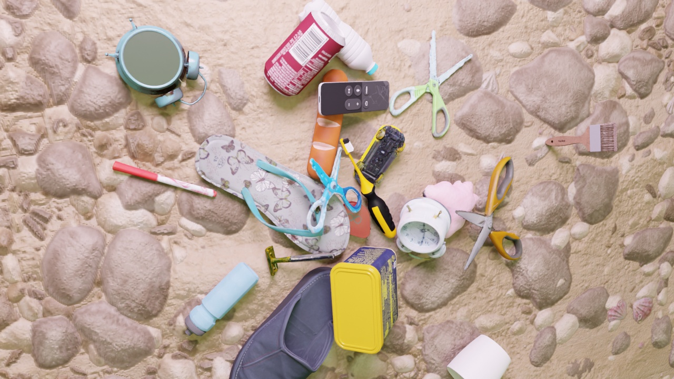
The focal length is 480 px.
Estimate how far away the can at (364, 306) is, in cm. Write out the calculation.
Opposite edges: (362, 247), (366, 353)
Actual span across the line of sight ≈ 16.5 cm
Span in the image = sqrt((366 - 362)^2 + (353 - 247)^2) = 106 px
Depth = focal length * actual span / span in the image = 480 * 16.5 / 106 = 74.7 cm
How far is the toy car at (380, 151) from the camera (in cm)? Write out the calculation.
Opposite edges: (398, 129), (364, 176)
Actual span across the line of sight ≈ 9.2 cm
Span in the image = sqrt((398 - 364)^2 + (176 - 129)^2) = 58 px
Depth = focal length * actual span / span in the image = 480 * 9.2 / 58 = 76.1 cm
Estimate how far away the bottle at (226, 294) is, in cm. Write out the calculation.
Opposite edges: (186, 333), (251, 268)
Actual span across the line of sight ≈ 13.7 cm
Span in the image = sqrt((251 - 186)^2 + (333 - 268)^2) = 92 px
Depth = focal length * actual span / span in the image = 480 * 13.7 / 92 = 71.5 cm
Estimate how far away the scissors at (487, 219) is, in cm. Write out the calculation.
Opposite edges: (503, 157), (514, 260)
Actual span across the line of sight ≈ 18.0 cm
Span in the image = sqrt((514 - 503)^2 + (260 - 157)^2) = 104 px
Depth = focal length * actual span / span in the image = 480 * 18.0 / 104 = 83.1 cm
